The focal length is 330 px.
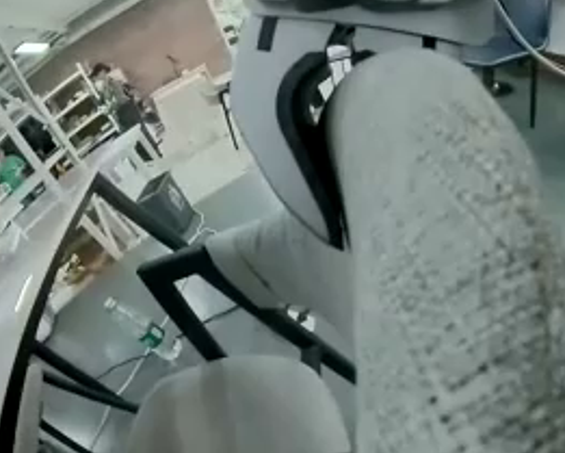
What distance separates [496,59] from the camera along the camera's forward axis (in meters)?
1.171

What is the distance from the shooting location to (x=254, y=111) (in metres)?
0.166

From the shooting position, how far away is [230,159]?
371.1 cm

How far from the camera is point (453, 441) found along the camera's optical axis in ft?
0.260

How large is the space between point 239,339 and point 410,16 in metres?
1.305

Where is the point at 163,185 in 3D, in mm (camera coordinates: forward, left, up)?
(2034, 687, 240)

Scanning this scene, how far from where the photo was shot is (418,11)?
5.12 inches

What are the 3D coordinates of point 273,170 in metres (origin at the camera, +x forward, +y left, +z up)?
(0.175, 0.005, 0.028)

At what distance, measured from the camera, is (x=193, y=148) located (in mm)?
4654

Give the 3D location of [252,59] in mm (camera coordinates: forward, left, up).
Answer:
(158, 18, 77)

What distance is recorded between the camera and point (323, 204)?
0.585ft

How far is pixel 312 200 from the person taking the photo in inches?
7.00

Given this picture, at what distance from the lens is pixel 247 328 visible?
131.5 centimetres
